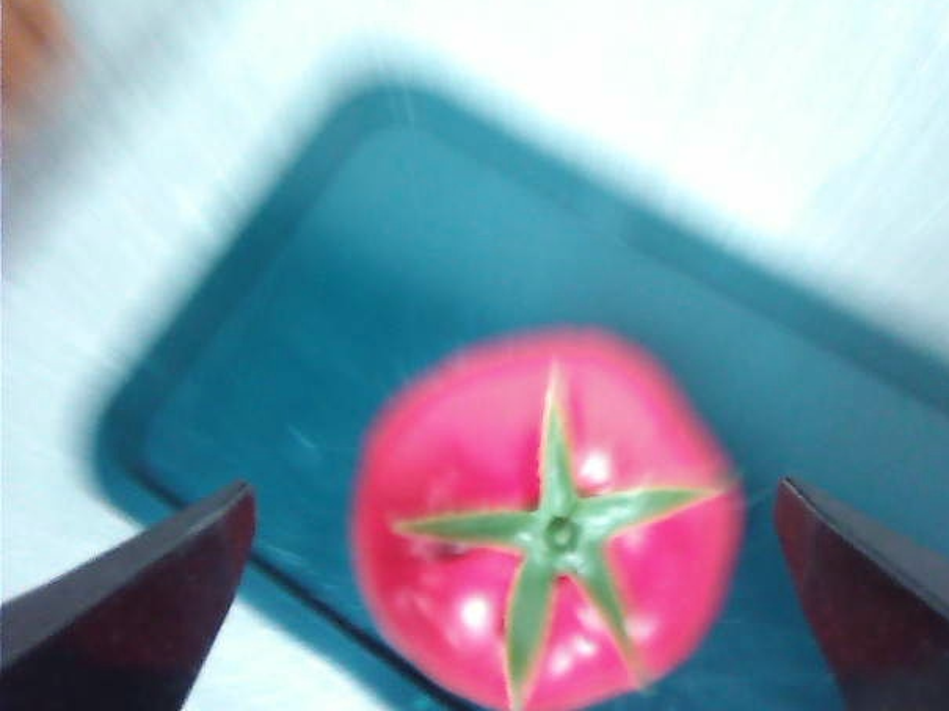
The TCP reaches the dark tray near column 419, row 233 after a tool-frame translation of 30 millimetres to the left, 22 millimetres up and 109 millimetres forward.
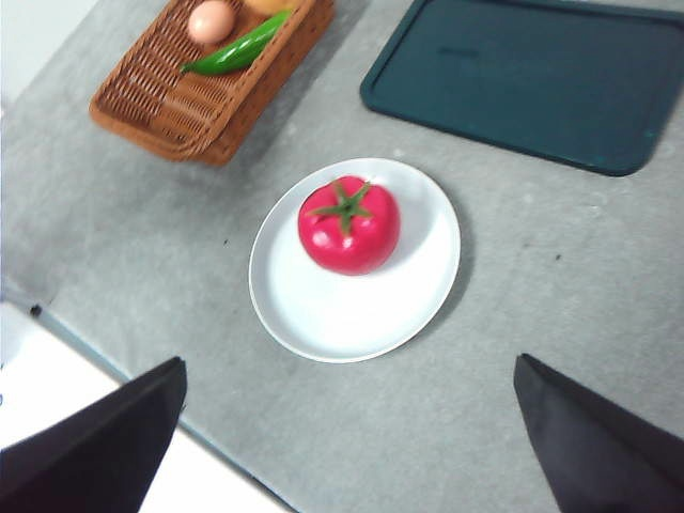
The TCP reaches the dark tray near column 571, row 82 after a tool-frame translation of 188 millimetres to the right, 60 millimetres up and 334 millimetres forward.
